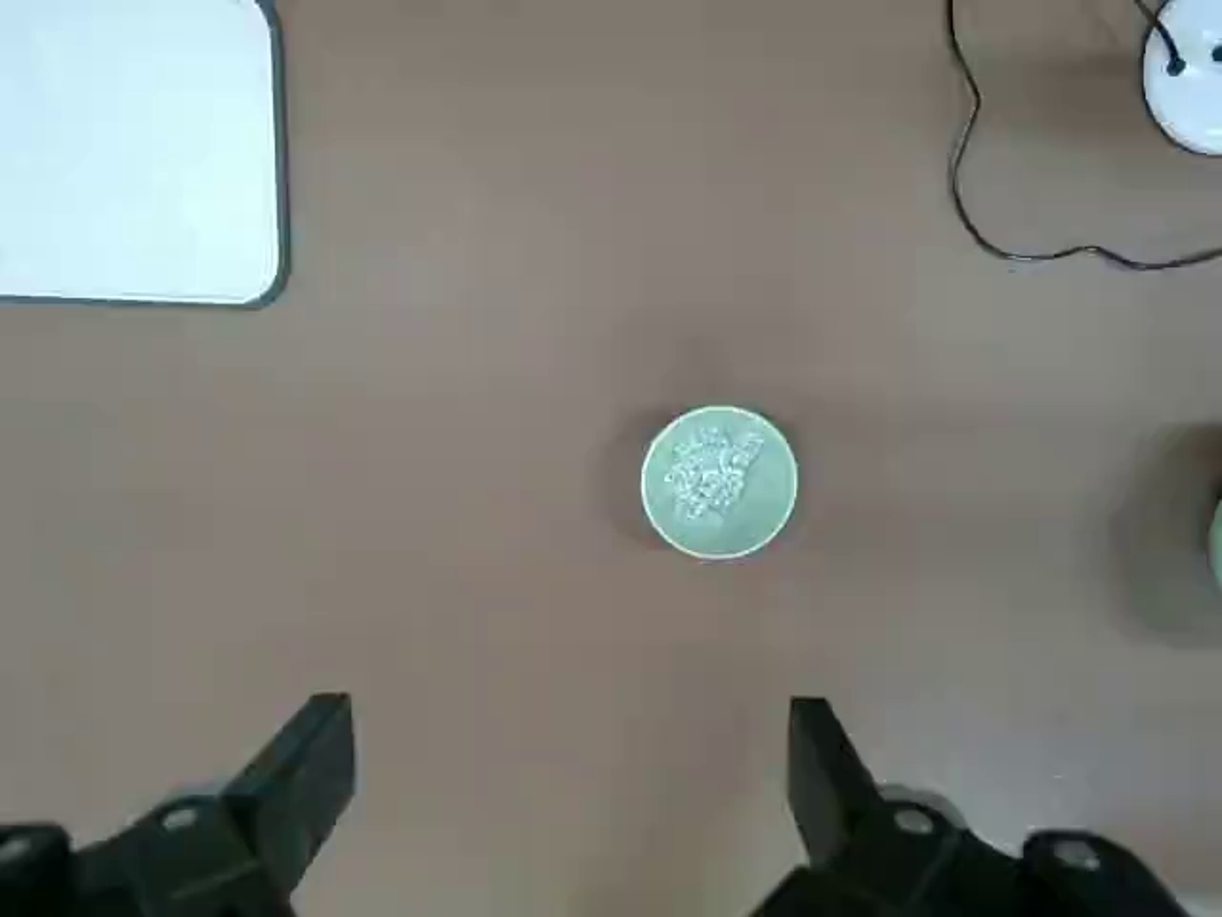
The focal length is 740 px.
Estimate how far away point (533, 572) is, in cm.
64.2
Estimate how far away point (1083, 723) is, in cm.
65.8
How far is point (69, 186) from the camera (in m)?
0.587
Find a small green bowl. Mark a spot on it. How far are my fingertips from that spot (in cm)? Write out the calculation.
Where the fingertips would meet: pixel (575, 709), depth ≈ 15.6 cm
Small green bowl: pixel (753, 520), depth ≈ 58.1 cm
Forward = object depth - fingertip depth = 58.1 - 15.6 = 42.5 cm
Right of the fingertips ≈ 11.7 cm
Down from the fingertips ≈ -1.0 cm
Distance = sqrt(forward^2 + right^2 + down^2) = sqrt(42.5^2 + 11.7^2 + (-1.0)^2) = 44.1 cm
